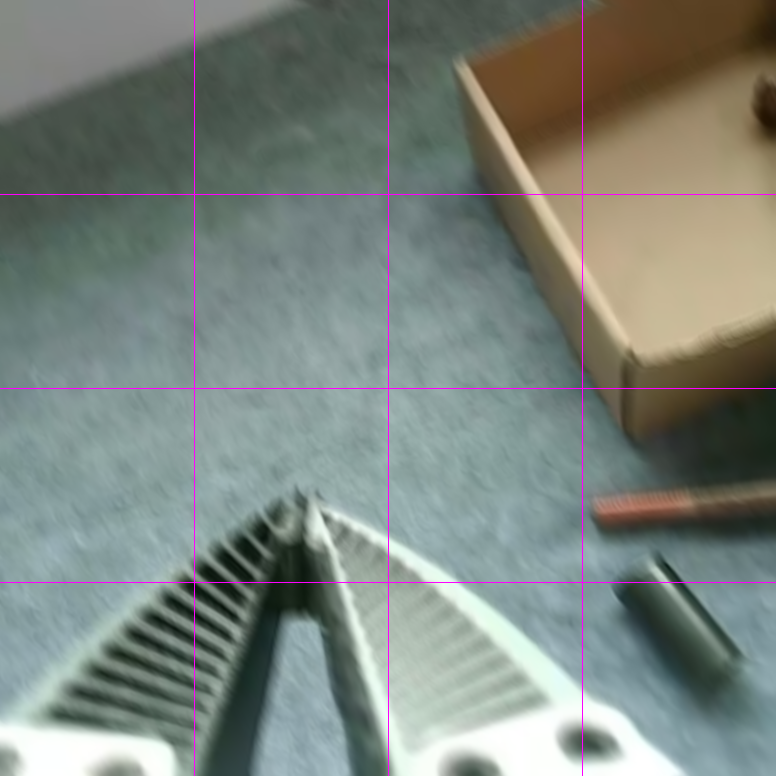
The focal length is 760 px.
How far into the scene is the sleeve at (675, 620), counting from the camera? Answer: 210 millimeters
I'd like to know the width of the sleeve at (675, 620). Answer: 16 millimeters
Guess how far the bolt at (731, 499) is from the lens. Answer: 225 millimeters
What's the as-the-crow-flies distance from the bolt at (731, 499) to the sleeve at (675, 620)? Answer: 42 millimeters
